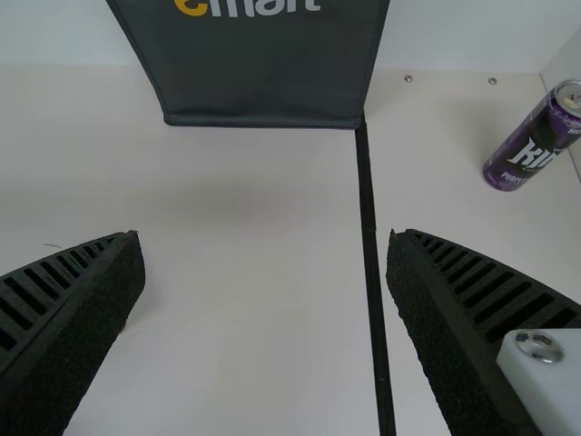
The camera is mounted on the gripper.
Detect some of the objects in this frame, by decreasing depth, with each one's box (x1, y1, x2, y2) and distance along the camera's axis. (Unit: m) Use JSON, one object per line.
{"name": "black emart bag", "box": [107, 0, 389, 129], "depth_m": 0.441}
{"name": "purple soda can", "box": [483, 80, 581, 192], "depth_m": 0.385}

